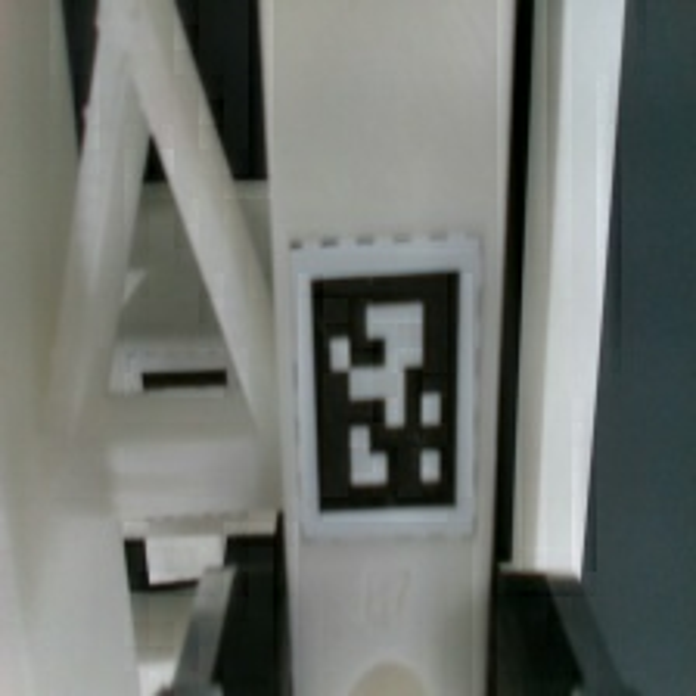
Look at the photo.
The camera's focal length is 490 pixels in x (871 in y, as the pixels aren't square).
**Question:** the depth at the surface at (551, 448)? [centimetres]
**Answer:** 20.0 centimetres

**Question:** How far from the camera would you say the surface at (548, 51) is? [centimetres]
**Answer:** 18.0 centimetres

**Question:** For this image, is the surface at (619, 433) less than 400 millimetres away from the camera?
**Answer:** Yes

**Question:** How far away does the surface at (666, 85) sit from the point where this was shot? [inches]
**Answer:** 7.8 inches

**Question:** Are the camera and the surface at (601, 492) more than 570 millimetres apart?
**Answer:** No

